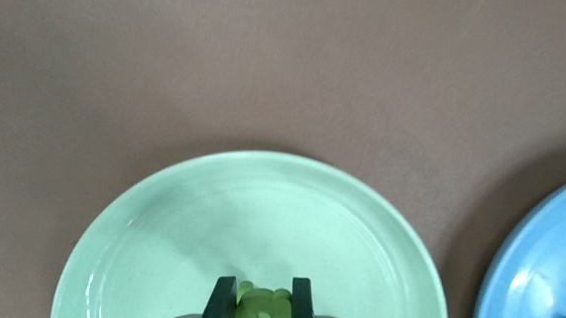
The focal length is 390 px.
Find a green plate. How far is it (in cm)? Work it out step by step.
Location: (265, 217)
Edge pixels: (72, 255), (428, 256)
Size in pixels = √((428 − 72)² + (256 − 255)²) = 356 px
Physical size ≈ 17.0 cm
Distance = focal length × physical size / size in pixels = 390 × 17.0 / 356 = 18.6 cm
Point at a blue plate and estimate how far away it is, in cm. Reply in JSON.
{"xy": [537, 315], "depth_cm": 22.0}
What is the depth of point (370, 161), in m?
0.21
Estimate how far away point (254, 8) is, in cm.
19.6
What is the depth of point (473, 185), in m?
0.21
